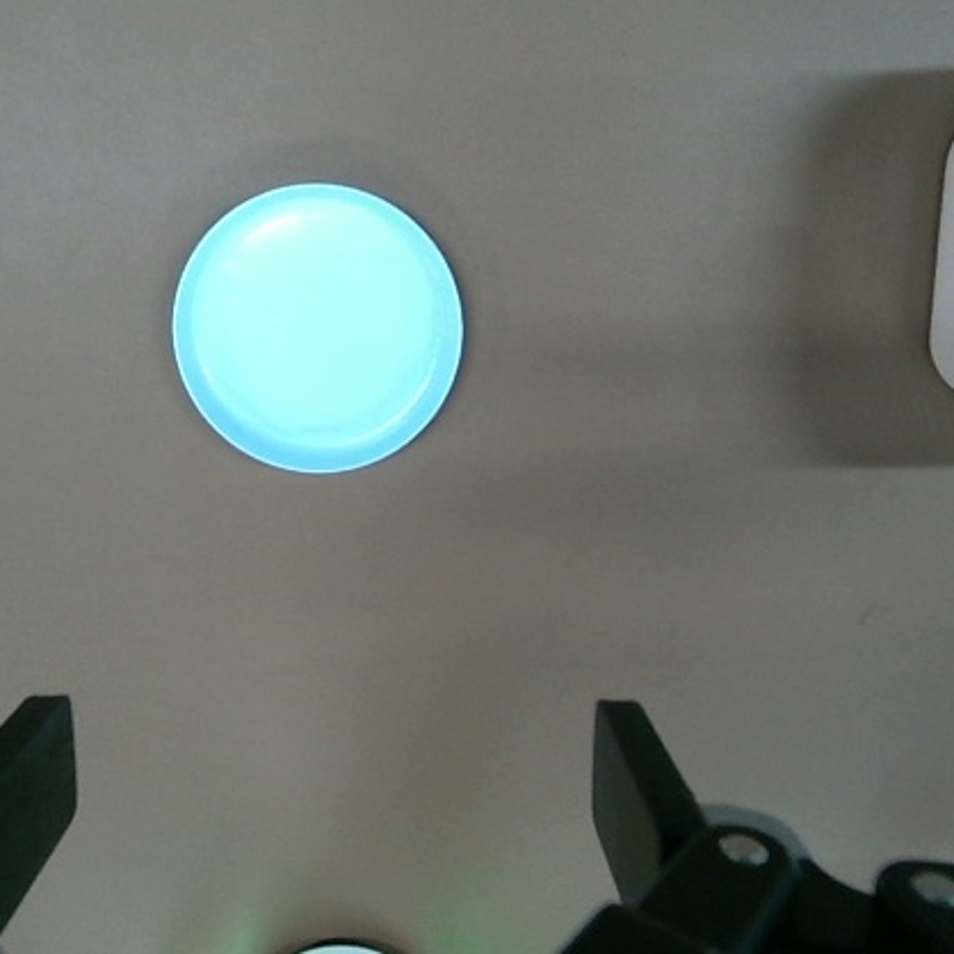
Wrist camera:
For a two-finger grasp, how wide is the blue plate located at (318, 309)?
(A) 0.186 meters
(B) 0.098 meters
A
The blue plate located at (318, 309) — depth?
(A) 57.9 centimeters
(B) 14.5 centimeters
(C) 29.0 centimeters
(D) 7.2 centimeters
A
